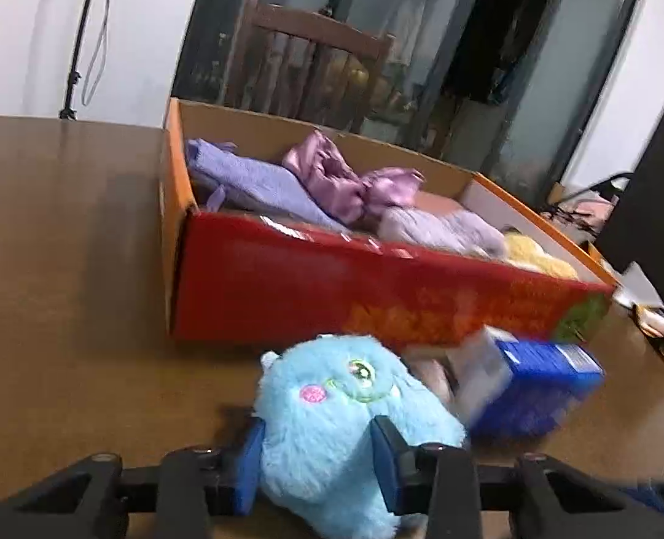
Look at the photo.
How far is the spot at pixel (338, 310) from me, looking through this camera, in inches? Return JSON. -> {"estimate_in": 8.9}
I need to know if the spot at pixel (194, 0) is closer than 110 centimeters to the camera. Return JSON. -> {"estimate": false}
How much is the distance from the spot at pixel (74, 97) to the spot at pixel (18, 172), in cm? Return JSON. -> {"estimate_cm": 146.4}
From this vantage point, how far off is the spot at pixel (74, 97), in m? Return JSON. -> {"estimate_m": 1.457}
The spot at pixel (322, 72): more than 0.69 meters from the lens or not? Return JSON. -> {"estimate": true}
